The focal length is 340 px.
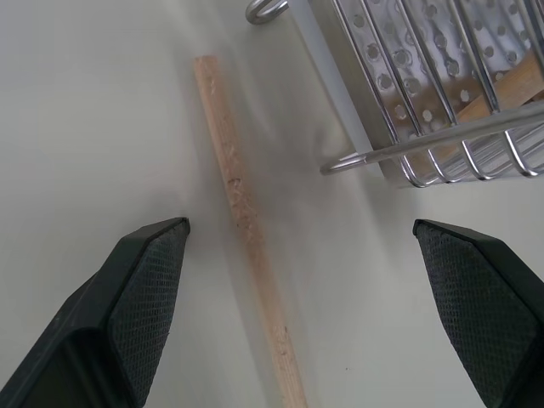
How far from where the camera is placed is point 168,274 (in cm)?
8.5

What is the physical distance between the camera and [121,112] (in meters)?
0.106

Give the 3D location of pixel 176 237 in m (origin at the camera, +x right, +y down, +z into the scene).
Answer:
(-0.026, 0.009, 0.092)

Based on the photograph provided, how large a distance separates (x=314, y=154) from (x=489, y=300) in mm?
73

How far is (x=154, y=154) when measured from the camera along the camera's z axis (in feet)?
0.354

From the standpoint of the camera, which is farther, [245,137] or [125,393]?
[245,137]

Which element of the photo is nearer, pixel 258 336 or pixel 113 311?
pixel 113 311

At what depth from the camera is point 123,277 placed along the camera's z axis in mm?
64

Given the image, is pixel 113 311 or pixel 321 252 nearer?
pixel 113 311

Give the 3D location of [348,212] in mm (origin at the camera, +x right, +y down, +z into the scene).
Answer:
(28, 3, 125)

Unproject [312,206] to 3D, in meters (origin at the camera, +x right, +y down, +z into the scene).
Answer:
(0.015, 0.001, 0.122)

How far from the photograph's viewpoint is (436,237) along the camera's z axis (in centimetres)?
9.1

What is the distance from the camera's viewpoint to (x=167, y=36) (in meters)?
0.112

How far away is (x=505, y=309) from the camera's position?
0.208 ft

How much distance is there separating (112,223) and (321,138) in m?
0.077

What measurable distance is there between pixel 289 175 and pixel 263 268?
3.4 cm

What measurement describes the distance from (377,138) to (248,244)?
63mm

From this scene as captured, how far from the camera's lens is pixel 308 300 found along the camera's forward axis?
0.120m

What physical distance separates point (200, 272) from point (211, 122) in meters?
0.050

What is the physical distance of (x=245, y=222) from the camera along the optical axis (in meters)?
0.114

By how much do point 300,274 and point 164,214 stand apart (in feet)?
0.167
